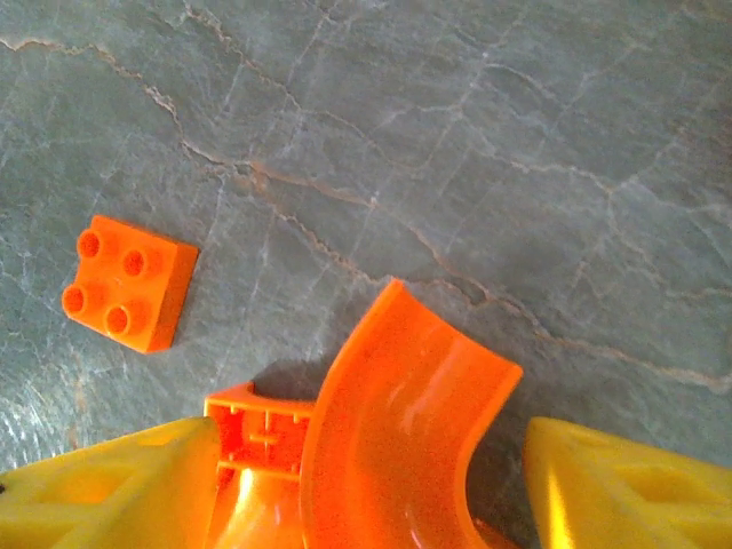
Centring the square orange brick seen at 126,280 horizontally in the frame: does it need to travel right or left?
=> right
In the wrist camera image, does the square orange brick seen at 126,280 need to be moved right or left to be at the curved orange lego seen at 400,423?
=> right
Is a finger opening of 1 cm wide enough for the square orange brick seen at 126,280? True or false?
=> false
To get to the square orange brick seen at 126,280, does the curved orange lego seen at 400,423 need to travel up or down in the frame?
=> up
